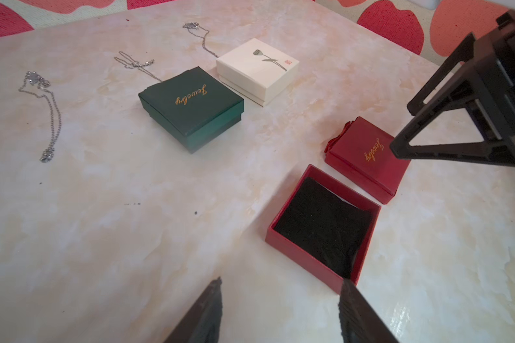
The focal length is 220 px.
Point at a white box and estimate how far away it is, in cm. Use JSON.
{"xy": [257, 69], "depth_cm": 30.5}
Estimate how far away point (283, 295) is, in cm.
18.6
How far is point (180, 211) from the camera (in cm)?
21.3
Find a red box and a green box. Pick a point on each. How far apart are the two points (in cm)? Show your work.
Red box: at (361, 156), depth ≈ 26.1 cm
Green box: at (189, 103), depth ≈ 24.7 cm
Gap in the image plane ≈ 20.6 cm
Depth gap = 26.1 − 24.7 = 1.4 cm
Total distance = √(gap in the image plane² + depth gap²) = √(20.6² + 1.4²) = 20.6 cm
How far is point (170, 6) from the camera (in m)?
0.448
